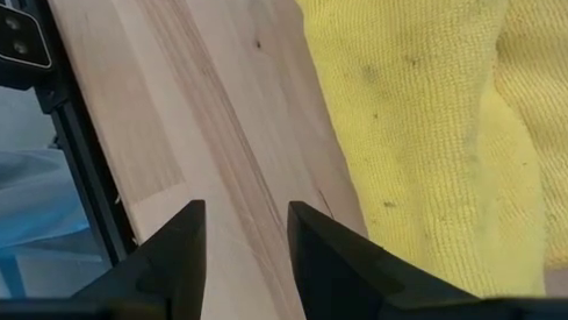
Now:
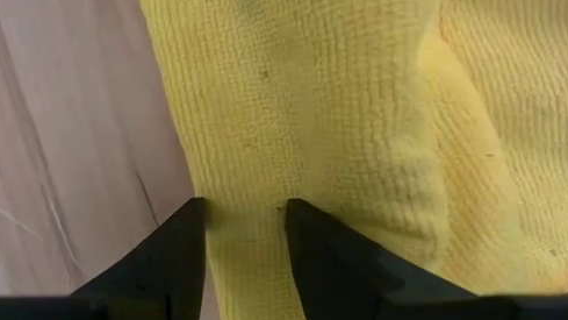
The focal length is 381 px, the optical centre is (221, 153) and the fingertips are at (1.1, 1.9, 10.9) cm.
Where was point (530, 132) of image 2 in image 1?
out of view
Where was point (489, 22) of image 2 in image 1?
[534, 74]
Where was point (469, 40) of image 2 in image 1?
[520, 86]
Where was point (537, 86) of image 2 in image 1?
out of view
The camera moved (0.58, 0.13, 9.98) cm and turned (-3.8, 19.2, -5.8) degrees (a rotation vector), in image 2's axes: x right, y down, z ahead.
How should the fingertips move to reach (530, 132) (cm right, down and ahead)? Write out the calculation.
Same point in image 1: out of view, so can't triangulate
Depth by eye ≈ 10.4 cm
Right of the camera ≈ 8.6 cm
Down from the camera ≈ -0.6 cm
From the fingertips = (right, down, depth) - fingertips = (8.6, -0.6, 10.4) - (1.1, 1.9, 10.9) = (7.5, -2.5, -0.5) cm
Between the fingers? no
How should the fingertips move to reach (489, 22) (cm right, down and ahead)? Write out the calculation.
Same point in image 1: (534, 74)
Lens distortion: small
Without the rotation = (534, 74) rotated by (3.8, -19.2, 5.8) degrees = (370, 85)
Parallax in x = 370 - 489 = -119 px
Pixels from centre = 370 - 221 = 149 px
Depth = (focal length · move right - pixels from centre · move ahead) / parallax = (381 · 0.58 - 149 · 9.98) / (-119) = (220.98 - 1487.02) / (-119) = -1266.04 / (-119) = 10.6 cm
Right of the camera = (x - centre x) · depth / focal length = (489 - 221) · 10.6 / 381 = 7.5 cm
Down from the camera = (y - centre y) · depth / focal length = (22 - 153) · 10.6 / 381 = -3.6 cm
From the fingertips = (right, down, depth) - fingertips = (7.5, -3.6, 10.6) - (1.1, 1.9, 10.9) = (6.4, -5.5, -0.3) cm
Between the fingers? no
